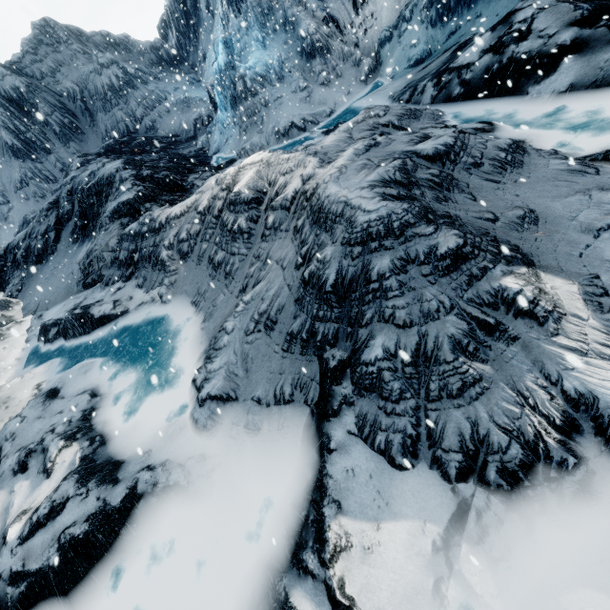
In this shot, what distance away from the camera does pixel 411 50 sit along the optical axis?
12375 millimetres

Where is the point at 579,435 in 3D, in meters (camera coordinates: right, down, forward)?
(2.38, 1.13, 2.65)

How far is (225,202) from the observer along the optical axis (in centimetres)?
783

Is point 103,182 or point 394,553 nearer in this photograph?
point 394,553

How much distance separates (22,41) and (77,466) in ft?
123

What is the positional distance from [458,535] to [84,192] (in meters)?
16.6

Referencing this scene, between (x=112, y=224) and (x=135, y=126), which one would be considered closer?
(x=112, y=224)

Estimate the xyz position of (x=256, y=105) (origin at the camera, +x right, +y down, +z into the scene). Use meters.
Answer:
(-2.26, -9.39, 14.34)

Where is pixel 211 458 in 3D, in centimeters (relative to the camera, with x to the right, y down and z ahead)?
(-131, 214, 425)

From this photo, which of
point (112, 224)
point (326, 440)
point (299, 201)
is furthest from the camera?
point (112, 224)

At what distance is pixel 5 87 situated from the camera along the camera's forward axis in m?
23.9

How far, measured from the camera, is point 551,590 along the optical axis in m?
2.34

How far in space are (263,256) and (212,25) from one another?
3481cm

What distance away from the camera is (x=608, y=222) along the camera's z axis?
3.70 meters

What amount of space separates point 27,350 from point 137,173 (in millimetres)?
7421

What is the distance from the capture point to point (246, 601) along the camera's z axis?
3.04m

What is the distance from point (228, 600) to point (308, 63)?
17.9 meters

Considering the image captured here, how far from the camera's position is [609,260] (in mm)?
3469

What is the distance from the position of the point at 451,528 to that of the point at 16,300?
17.5 meters

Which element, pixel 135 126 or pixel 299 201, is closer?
pixel 299 201

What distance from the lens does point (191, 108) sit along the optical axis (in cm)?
2462

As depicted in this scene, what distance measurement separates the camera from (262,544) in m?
3.37

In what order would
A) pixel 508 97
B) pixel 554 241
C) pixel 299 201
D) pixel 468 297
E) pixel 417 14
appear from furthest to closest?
pixel 417 14 > pixel 508 97 > pixel 299 201 > pixel 554 241 > pixel 468 297
